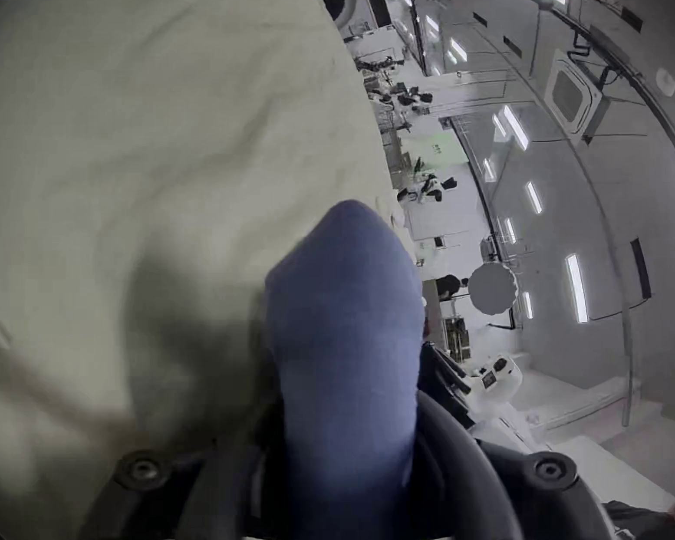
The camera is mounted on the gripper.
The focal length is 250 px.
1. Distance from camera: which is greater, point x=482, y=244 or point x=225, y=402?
point x=482, y=244
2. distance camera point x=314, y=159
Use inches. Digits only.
8.3
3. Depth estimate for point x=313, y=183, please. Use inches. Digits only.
7.9
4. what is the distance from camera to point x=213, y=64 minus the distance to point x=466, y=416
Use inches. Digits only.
-3.1
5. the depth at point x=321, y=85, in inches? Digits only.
10.0
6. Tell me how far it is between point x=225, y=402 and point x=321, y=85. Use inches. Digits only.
13.1
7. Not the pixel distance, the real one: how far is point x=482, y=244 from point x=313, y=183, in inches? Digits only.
265.1
